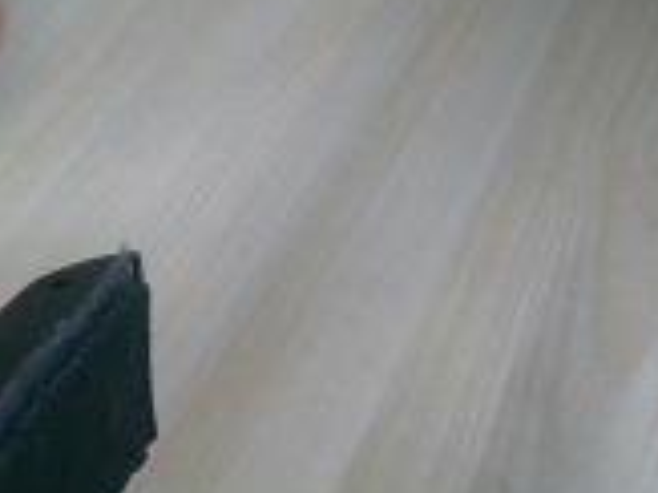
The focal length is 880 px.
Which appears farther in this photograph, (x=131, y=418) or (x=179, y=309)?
(x=179, y=309)

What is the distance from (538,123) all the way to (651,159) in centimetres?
2.6

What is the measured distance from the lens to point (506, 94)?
19.7cm

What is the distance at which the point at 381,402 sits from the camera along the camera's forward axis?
0.508 ft

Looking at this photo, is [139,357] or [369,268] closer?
[139,357]

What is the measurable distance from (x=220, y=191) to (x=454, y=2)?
80mm

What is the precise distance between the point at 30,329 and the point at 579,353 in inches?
4.31

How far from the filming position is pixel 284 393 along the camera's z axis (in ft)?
0.509

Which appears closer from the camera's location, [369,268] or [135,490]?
[135,490]

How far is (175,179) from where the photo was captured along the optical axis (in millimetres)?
181

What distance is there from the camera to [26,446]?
7.1cm

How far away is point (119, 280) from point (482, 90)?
12.6cm

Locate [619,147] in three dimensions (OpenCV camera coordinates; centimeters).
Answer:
(6.4, -2.2, 18.9)

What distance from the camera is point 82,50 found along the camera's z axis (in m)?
0.200

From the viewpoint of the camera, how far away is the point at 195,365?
0.158m

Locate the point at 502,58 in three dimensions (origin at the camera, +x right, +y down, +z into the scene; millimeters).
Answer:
(41, -44, 203)

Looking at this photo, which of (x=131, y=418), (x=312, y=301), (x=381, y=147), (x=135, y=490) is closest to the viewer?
(x=131, y=418)

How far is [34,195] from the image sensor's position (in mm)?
177

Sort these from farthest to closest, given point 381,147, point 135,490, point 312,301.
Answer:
1. point 381,147
2. point 312,301
3. point 135,490

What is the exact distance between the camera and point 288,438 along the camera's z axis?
151mm

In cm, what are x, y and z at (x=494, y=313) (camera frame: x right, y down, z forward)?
(3.2, 1.3, 16.5)

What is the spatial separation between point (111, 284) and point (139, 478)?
6.6 cm
